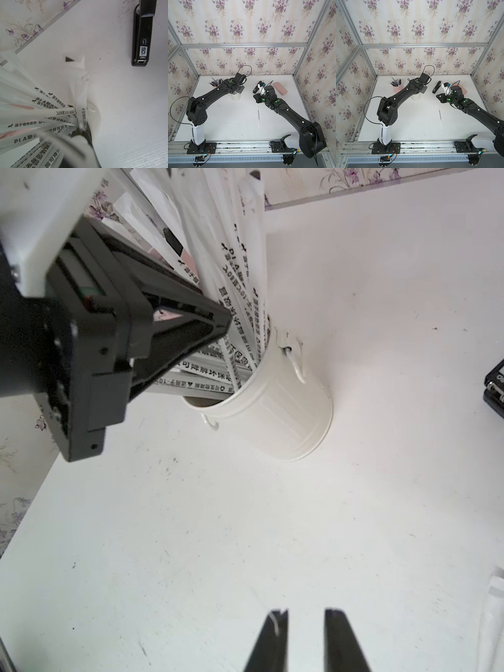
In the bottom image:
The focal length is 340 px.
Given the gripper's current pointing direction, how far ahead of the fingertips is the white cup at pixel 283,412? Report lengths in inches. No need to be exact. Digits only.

7

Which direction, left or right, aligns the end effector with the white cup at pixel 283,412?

left

